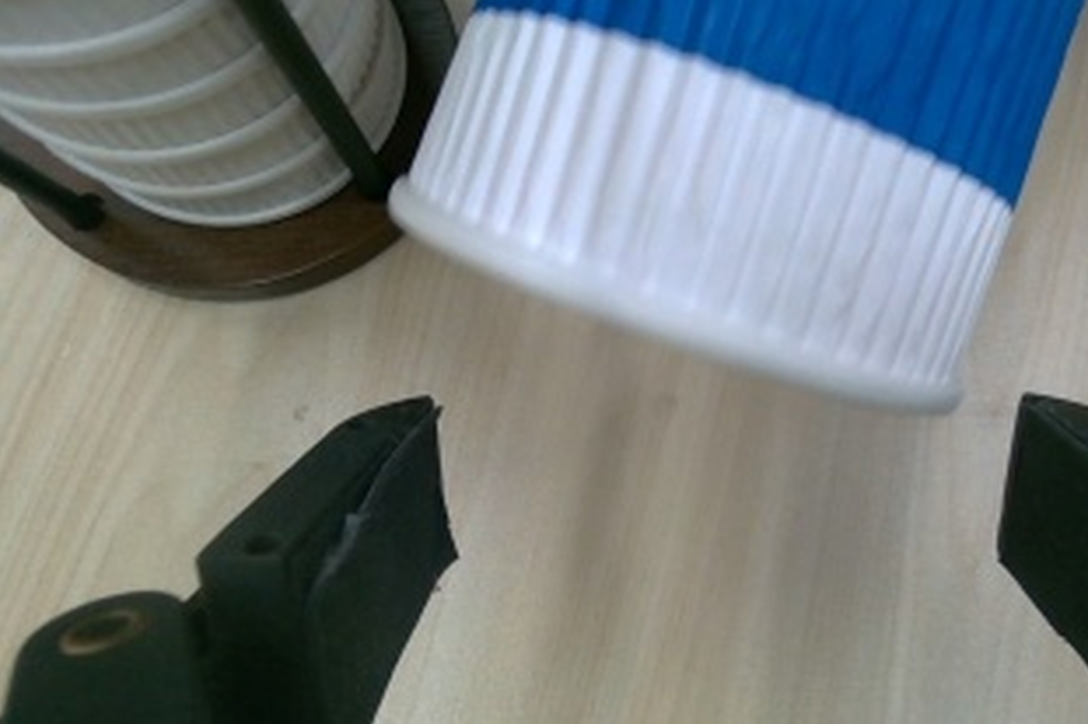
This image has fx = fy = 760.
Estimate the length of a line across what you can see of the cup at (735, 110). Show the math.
Real size: about 6.0 cm
Edges: (469, 25), (1016, 201)
Size in pixels = sqrt((1016 - 469)^2 + (201 - 25)^2) = 575 px
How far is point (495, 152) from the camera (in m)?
0.07
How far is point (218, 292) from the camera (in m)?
0.17
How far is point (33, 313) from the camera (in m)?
0.17
